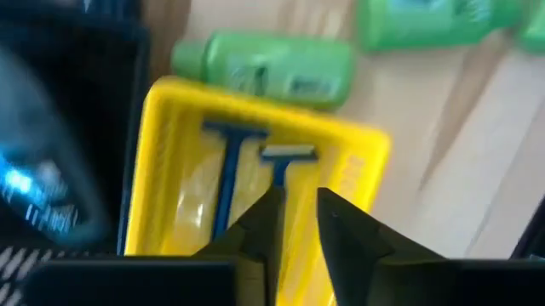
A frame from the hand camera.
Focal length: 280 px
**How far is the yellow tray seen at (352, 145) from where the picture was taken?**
Roughly 153 millimeters from the viewpoint.

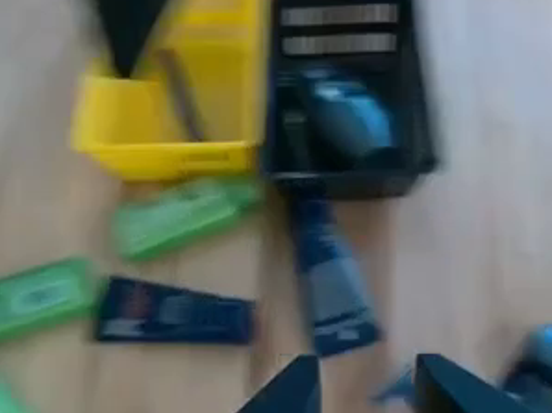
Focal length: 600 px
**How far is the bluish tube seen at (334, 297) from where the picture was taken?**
Roughly 368 millimeters from the viewpoint.

